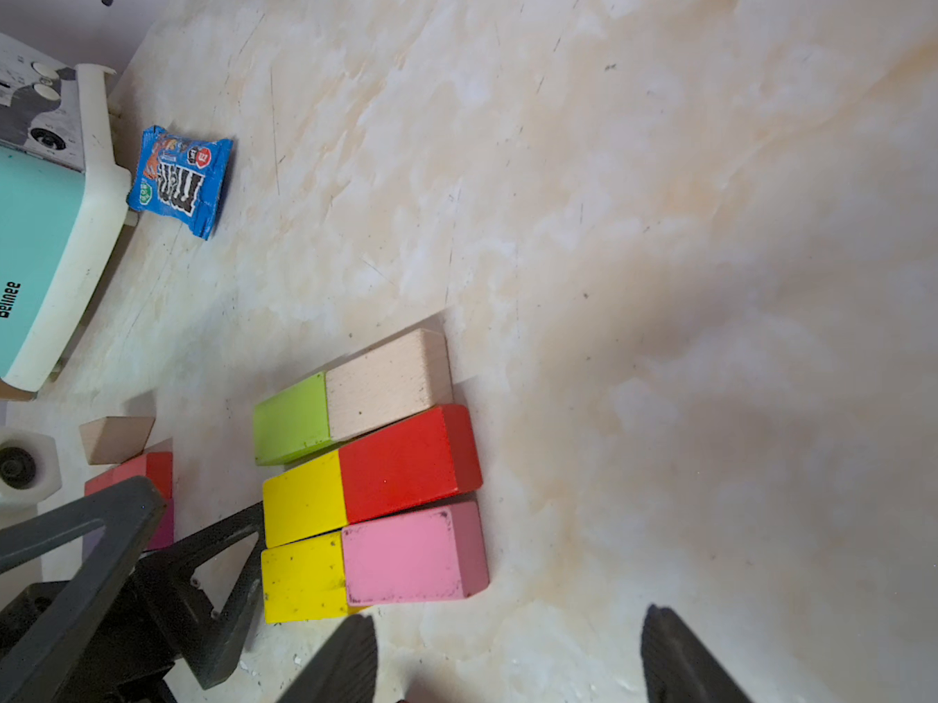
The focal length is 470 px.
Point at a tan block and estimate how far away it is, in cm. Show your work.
Position in the image: (395, 382)
Opposite edges: (373, 349), (398, 419)
Size in the image = √((398 − 373)² + (419 − 349)²) = 74 px
Actual size ≈ 3.1 cm
Depth = focal length × actual size ÷ size in the image = 470 × 3.1 ÷ 74 = 19.7 cm
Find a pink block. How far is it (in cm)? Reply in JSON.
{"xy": [414, 555], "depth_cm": 16.9}
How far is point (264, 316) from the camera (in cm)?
27.4
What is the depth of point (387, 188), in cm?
22.3
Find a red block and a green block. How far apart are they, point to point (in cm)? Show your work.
Red block: pixel (414, 463), depth ≈ 17.5 cm
Green block: pixel (289, 417), depth ≈ 22.4 cm
Offset across the image ≈ 7.1 cm
Depth offset = 22.4 − 17.5 = 4.9 cm
Distance = √(offset across the image² + depth offset²) = √(7.1² + 4.9²) = 8.6 cm
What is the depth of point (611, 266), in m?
0.155
